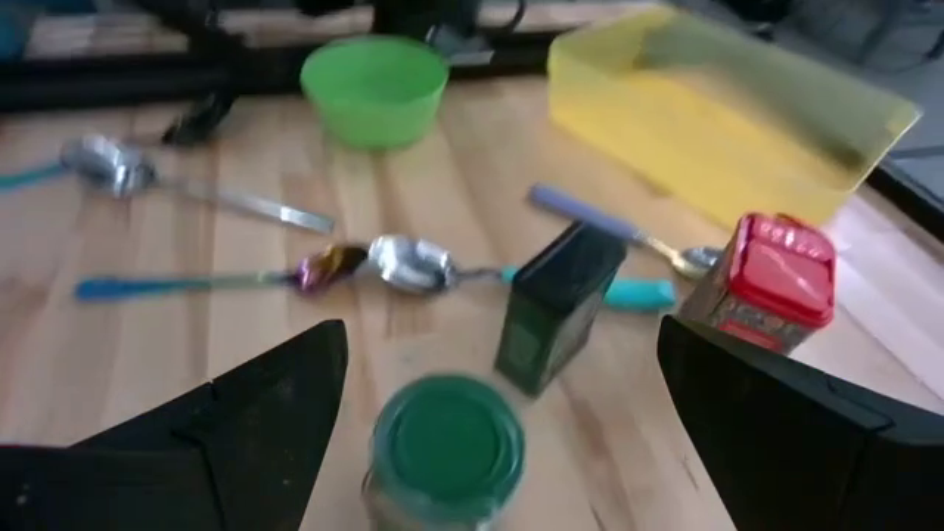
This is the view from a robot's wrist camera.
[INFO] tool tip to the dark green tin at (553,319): 11 cm
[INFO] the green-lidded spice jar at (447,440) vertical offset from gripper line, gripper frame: down 4 cm
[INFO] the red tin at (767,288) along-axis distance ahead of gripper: 11 cm
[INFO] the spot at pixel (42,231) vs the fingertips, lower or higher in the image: higher
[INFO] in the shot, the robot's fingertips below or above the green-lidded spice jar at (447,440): above
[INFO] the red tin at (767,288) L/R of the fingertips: right
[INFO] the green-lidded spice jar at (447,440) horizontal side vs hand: left
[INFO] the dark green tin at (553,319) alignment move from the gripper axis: right 3 cm, down 4 cm
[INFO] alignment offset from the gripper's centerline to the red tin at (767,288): right 13 cm, down 3 cm
